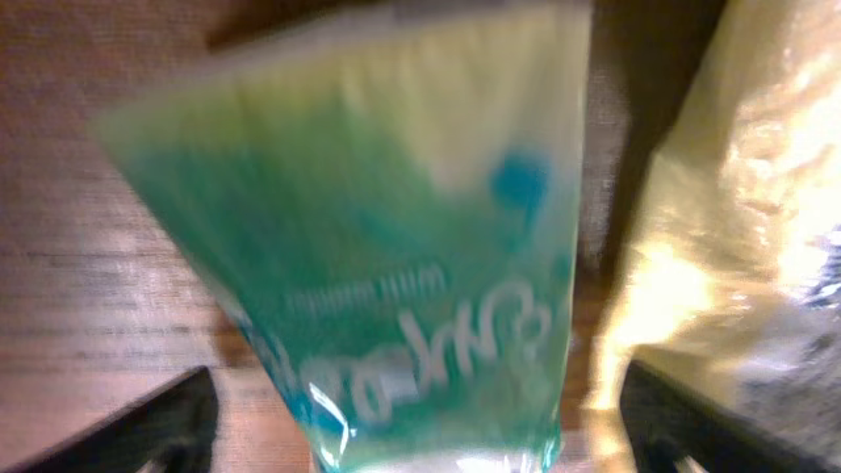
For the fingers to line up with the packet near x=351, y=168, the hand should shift 1 centimeter left.
